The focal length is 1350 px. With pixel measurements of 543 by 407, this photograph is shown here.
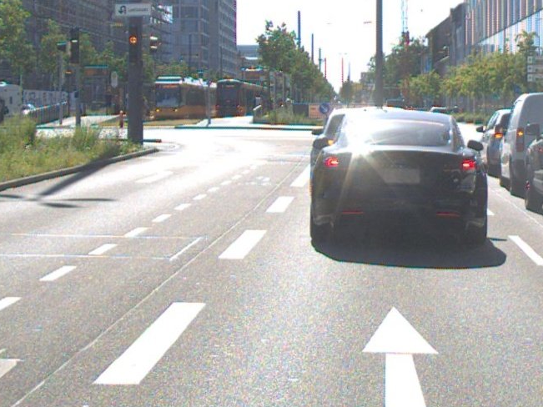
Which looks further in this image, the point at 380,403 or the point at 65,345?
the point at 65,345

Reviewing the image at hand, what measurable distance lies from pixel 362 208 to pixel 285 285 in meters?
3.21

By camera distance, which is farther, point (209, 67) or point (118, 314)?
point (209, 67)

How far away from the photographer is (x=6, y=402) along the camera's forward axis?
276 inches

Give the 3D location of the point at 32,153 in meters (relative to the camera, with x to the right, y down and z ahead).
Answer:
(-4.80, -0.99, 27.89)

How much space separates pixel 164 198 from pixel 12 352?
13.2 m

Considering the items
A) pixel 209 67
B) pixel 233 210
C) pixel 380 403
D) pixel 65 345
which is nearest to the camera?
pixel 380 403

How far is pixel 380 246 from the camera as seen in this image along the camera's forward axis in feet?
47.8

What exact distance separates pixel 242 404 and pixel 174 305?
330 centimetres

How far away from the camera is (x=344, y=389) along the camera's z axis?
7.27 metres

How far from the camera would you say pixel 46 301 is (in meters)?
10.4

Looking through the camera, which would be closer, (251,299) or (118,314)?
(118,314)

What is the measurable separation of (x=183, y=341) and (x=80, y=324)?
38.8 inches

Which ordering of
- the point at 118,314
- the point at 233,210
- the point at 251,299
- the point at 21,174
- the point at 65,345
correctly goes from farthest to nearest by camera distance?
the point at 21,174 → the point at 233,210 → the point at 251,299 → the point at 118,314 → the point at 65,345

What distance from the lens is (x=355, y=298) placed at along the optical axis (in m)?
10.6

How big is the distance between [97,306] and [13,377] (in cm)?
253

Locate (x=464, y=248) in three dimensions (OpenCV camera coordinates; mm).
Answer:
(2075, 472, 14461)

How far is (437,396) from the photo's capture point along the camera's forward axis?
279 inches

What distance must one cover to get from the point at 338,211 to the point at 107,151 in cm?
2011

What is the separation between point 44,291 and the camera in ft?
35.7

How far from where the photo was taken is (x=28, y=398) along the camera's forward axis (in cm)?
722

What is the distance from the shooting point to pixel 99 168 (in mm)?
29235

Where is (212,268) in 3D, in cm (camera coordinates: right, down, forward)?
(-54, 56, 1259)
